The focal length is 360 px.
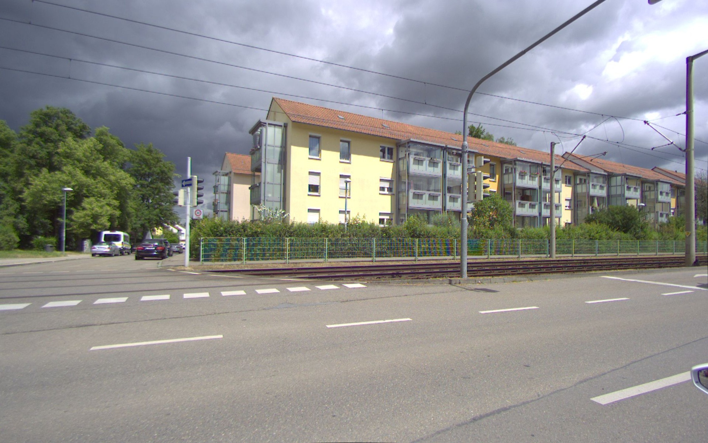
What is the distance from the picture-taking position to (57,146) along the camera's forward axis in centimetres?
4688

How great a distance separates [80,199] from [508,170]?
49.3 metres

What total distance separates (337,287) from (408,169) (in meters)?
21.1

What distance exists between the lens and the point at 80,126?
1978 inches

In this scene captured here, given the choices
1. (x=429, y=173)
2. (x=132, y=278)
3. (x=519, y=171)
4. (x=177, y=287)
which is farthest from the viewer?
(x=519, y=171)

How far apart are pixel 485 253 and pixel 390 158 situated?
12.3 m

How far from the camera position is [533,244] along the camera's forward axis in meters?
25.9

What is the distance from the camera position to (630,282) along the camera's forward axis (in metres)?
10.9

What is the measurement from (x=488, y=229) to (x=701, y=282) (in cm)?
1346

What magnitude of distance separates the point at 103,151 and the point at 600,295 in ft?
189

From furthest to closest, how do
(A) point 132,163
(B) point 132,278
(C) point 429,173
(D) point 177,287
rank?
1. (A) point 132,163
2. (C) point 429,173
3. (B) point 132,278
4. (D) point 177,287

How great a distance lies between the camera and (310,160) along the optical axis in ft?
87.0

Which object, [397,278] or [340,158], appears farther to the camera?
[340,158]

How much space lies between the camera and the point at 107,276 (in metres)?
10.2

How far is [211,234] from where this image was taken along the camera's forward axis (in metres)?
17.1

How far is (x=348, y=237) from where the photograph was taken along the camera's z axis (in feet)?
64.7

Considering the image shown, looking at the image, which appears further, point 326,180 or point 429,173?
point 429,173

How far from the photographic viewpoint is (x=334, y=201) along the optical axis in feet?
90.1

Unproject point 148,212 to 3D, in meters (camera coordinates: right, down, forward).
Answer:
(-34.83, -1.96, 60.78)

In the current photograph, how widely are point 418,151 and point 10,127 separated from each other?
58.6 m

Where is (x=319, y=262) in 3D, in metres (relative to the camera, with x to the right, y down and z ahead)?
(-1.65, 1.62, 15.92)

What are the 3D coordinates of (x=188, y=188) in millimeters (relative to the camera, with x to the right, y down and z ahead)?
(-6264, -1293, 13543)

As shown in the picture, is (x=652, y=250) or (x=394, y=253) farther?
(x=652, y=250)
